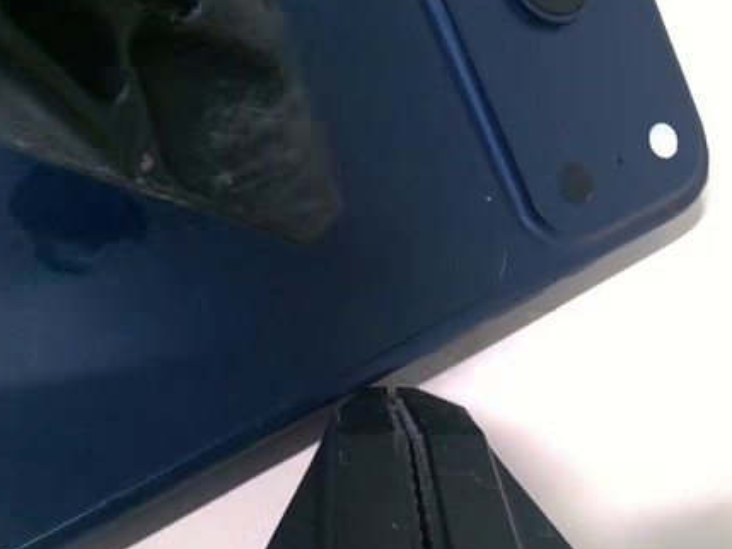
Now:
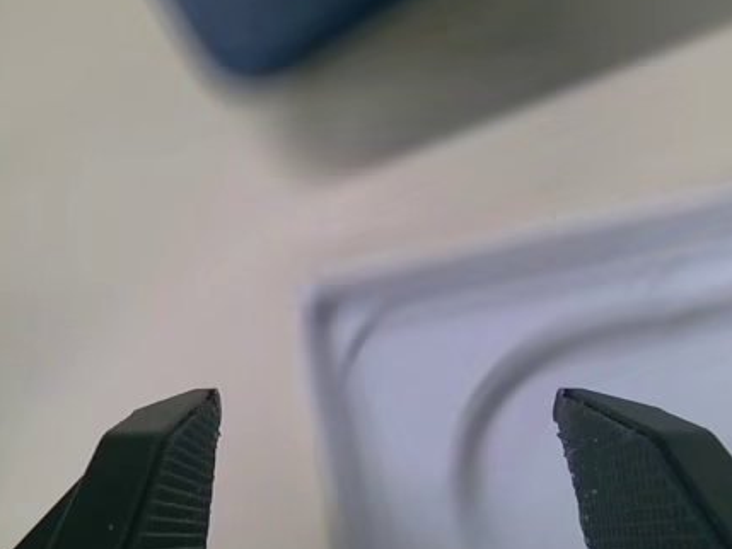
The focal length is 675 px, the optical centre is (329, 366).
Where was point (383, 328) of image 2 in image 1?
out of view
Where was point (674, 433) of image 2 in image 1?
on the gripper
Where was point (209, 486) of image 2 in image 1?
on the gripper
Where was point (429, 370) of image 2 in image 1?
out of view
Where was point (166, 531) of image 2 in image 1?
on the gripper
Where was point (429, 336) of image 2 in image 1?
out of view
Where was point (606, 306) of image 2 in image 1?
out of view
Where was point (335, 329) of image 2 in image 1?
out of view
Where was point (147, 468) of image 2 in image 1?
on the gripper
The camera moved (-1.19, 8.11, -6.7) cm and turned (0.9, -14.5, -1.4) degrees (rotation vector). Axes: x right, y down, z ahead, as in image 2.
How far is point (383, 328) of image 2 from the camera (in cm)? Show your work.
Match in image 1: out of view, so can't triangulate
Depth by eye ≈ 14.4 cm
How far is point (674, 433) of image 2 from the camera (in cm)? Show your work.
Match in image 1: it moves with the camera, so can't triangulate
Depth by eye ≈ 7.6 cm
